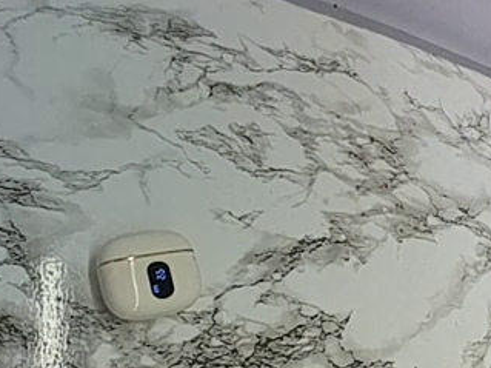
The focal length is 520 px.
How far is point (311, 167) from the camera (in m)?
0.364
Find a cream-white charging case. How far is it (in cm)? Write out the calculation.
Location: (146, 270)
Edges: (98, 284), (196, 265)
Apparent size = √((196 - 98)² + (284 - 265)²) = 100 px
Real size ≈ 5.1 cm
Depth = focal length × real size / apparent size = 520 × 5.1 / 100 = 26.5 cm
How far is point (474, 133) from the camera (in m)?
0.488
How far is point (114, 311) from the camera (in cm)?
24.9
